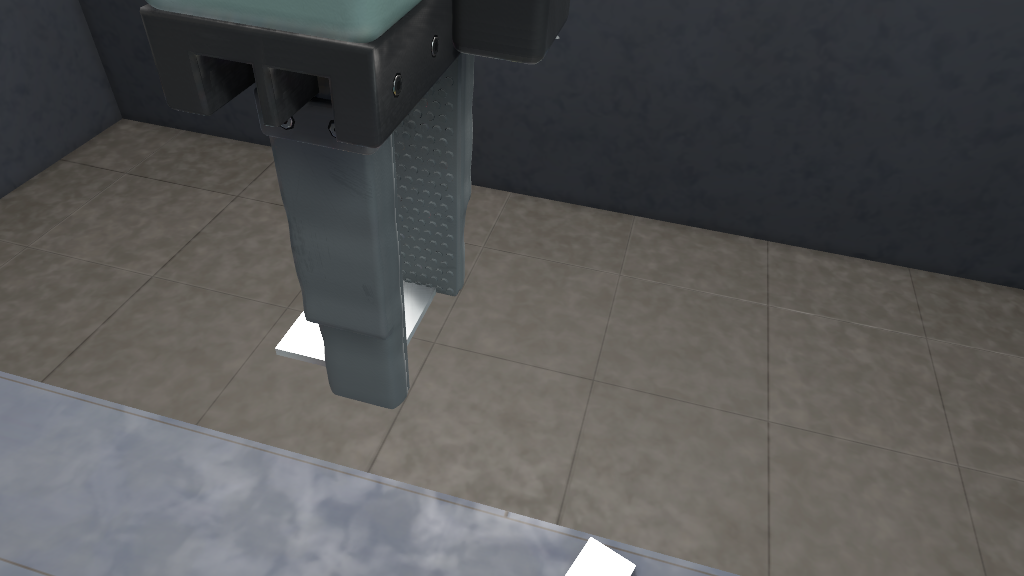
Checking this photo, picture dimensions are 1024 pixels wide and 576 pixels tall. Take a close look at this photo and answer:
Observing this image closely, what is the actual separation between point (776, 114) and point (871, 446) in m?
0.87

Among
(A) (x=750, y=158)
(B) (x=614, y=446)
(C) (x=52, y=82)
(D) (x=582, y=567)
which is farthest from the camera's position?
(C) (x=52, y=82)

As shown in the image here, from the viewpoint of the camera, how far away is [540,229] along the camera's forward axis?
205.0 centimetres

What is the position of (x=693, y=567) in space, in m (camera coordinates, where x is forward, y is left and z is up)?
(0.443, -0.118, -0.181)

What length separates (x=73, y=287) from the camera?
1781 mm

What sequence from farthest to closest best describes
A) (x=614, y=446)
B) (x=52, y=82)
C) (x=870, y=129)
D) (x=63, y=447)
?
(x=52, y=82), (x=870, y=129), (x=614, y=446), (x=63, y=447)

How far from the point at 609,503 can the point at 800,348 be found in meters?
0.69

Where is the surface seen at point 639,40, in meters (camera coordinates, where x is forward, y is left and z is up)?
(1.776, -0.332, 0.644)

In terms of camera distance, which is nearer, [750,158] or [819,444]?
[819,444]

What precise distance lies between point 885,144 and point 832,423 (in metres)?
0.76

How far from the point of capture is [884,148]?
1.78 metres

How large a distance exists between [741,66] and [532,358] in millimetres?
918

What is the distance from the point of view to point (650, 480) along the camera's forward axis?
1.41 metres

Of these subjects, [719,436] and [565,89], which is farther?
[565,89]

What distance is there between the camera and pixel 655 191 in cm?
204.8

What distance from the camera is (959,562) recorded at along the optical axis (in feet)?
4.28

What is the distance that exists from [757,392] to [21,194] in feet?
7.18

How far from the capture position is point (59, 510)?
1.494 feet

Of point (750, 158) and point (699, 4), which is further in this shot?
point (750, 158)

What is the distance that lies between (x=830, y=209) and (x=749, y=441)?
80.3 cm

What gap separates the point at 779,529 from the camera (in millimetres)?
1342

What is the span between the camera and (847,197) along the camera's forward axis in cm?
189.5

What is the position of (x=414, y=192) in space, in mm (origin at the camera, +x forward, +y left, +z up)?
(234, 33, 33)
